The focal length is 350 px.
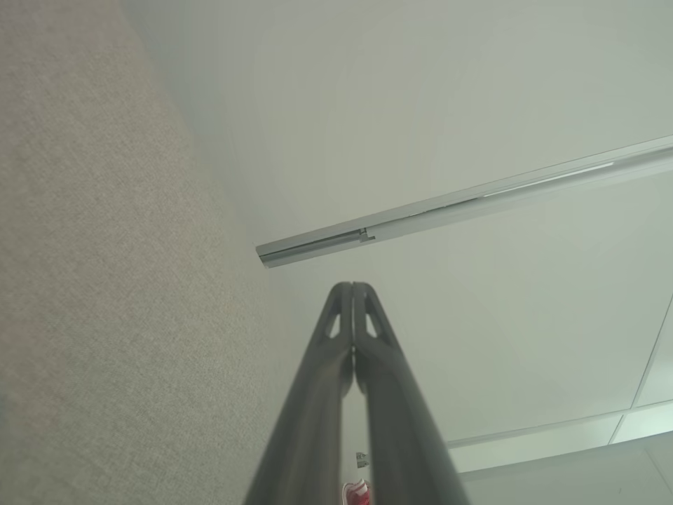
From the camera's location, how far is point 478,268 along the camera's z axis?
0.78 metres

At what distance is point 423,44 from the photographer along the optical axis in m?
0.52

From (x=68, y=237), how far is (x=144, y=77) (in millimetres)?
169

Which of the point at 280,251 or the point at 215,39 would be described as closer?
the point at 215,39

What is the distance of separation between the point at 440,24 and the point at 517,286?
592mm

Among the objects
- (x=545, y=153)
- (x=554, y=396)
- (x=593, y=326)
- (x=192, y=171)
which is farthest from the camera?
(x=554, y=396)

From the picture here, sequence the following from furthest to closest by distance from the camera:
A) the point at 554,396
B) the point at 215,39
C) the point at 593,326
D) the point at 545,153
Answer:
the point at 554,396 → the point at 593,326 → the point at 545,153 → the point at 215,39

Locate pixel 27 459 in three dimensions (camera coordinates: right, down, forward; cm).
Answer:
(-12.0, 8.1, 13.6)

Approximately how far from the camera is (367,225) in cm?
71.6

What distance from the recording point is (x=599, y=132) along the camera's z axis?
1.915 ft

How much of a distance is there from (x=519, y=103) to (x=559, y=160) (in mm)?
147

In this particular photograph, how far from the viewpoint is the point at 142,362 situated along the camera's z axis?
0.661ft

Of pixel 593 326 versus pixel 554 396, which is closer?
pixel 593 326

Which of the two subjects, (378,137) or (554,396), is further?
(554,396)

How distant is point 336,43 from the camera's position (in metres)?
0.52

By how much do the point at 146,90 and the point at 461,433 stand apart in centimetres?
137.1

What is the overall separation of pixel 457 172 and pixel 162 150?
0.52 metres

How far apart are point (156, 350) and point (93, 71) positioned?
182mm

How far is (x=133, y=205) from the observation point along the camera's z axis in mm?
227

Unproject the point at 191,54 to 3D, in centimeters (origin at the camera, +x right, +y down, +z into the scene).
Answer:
(-22.7, -30.8, 53.9)

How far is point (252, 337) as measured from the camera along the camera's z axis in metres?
0.34

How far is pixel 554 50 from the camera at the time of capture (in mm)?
510

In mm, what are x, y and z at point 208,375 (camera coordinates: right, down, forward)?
(-91, 88, 255)
